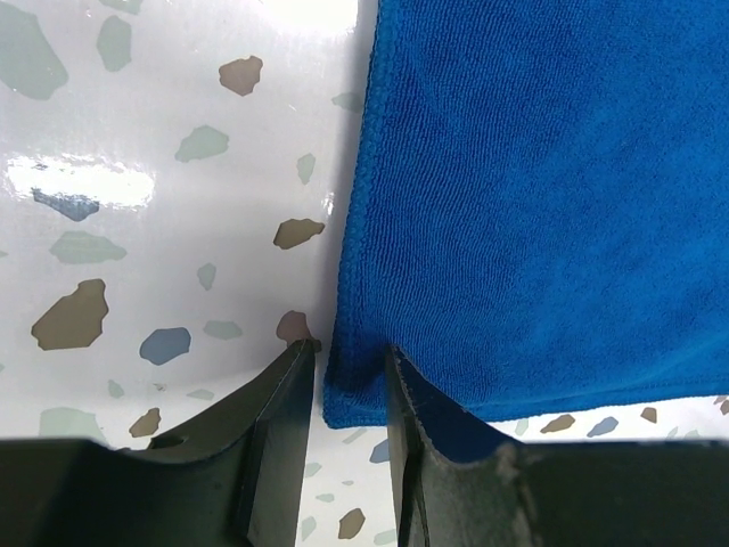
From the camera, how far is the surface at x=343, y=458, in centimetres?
18.1 centimetres.
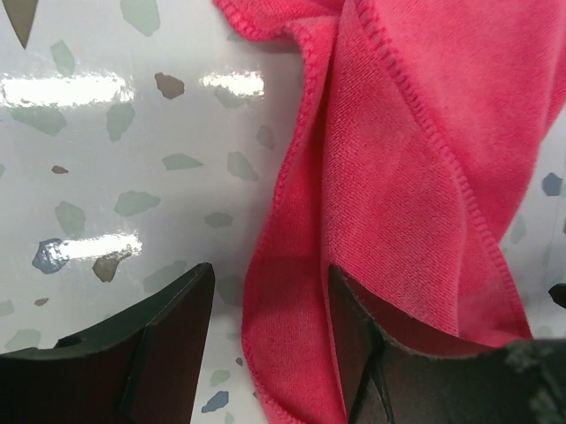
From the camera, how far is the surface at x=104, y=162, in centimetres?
13.1 centimetres.
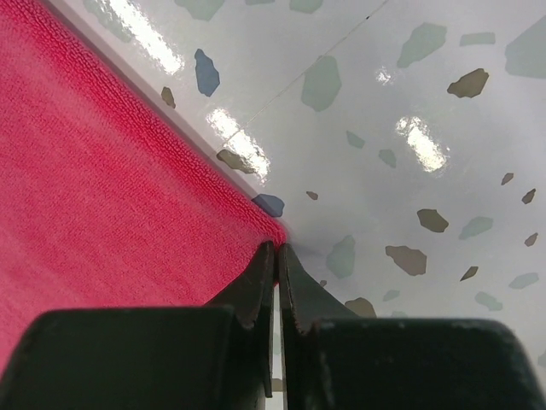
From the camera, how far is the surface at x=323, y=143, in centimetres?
12.8 centimetres.
